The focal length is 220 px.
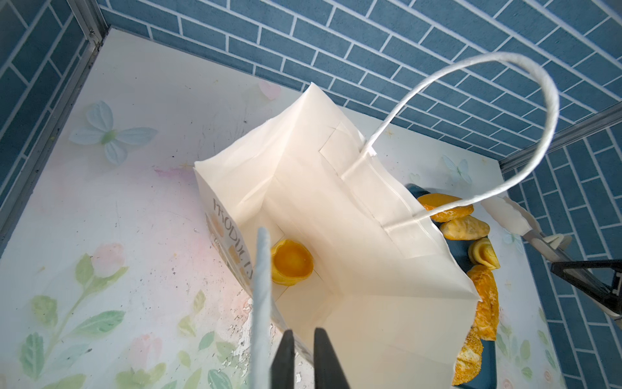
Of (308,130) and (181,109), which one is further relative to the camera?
(181,109)

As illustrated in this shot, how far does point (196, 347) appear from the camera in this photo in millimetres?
320

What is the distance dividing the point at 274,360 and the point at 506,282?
2.531ft

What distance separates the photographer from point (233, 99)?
47.0cm

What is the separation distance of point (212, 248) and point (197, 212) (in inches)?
2.53

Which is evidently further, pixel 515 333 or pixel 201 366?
pixel 515 333

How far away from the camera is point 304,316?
36.4cm

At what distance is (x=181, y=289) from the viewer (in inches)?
13.19

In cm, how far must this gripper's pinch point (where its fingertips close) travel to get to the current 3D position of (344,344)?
20.7

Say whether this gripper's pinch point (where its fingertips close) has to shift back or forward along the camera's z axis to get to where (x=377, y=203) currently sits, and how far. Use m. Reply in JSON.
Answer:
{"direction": "forward", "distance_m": 0.089}

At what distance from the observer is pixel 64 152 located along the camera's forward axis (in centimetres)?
34.0

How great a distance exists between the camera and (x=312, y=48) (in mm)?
473

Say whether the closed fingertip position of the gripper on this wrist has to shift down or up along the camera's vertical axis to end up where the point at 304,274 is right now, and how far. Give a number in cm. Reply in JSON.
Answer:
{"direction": "down", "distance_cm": 4.3}

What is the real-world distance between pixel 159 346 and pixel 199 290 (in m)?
0.080

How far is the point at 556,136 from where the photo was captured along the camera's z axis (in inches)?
26.00

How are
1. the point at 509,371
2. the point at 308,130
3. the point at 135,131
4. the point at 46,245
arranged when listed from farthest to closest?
the point at 509,371 → the point at 135,131 → the point at 46,245 → the point at 308,130

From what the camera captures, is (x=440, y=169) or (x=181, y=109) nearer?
(x=181, y=109)

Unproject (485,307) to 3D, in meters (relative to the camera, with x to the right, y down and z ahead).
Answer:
(0.375, 0.182, 0.446)

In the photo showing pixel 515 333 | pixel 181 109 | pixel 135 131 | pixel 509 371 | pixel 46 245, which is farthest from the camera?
pixel 515 333

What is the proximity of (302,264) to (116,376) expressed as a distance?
279 mm

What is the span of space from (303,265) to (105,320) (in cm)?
28.2

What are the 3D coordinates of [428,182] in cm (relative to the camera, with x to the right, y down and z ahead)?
(34.4, -7.6, 60.0)

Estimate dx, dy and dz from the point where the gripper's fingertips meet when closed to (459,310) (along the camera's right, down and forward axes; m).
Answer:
(0.125, 0.021, 0.078)

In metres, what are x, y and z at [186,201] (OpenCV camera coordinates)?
(-0.201, -0.017, 0.376)

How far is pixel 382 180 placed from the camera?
165mm

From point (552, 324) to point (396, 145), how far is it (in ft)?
2.141

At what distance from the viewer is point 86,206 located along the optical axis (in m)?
0.328
